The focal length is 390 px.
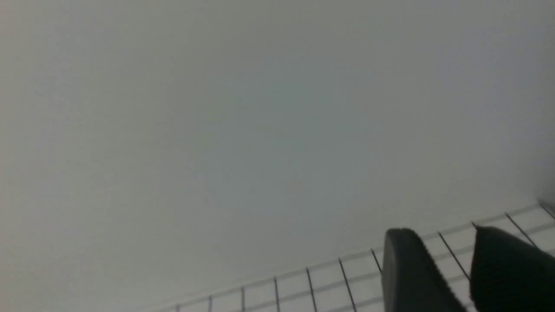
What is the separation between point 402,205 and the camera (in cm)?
52.4

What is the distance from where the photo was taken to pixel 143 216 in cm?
48.7

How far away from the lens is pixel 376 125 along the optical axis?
0.45m

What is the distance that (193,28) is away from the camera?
1.214ft

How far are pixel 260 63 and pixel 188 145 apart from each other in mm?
124

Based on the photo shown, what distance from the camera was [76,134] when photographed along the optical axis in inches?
16.45

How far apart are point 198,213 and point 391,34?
1.004 ft

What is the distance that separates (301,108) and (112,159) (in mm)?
218

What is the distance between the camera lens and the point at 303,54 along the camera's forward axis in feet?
1.30

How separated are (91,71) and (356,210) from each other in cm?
34.8

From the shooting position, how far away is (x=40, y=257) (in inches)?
19.73

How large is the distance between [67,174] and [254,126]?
216 millimetres

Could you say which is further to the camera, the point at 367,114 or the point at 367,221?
the point at 367,221

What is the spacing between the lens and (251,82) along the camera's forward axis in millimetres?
407

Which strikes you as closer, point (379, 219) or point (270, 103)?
point (270, 103)

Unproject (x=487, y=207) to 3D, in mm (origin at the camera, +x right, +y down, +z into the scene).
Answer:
(276, 61, 543)

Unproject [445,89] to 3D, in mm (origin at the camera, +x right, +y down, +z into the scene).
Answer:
(178, -83, 439)

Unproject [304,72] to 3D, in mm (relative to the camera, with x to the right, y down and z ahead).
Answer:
(19, -94, 408)

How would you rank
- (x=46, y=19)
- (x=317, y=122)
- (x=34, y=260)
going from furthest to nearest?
(x=34, y=260)
(x=317, y=122)
(x=46, y=19)

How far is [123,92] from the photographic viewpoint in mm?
400

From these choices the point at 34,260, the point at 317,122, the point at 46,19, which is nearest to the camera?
the point at 46,19

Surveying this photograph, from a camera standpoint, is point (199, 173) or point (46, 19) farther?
point (199, 173)

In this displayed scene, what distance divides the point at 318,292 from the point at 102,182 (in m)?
0.30
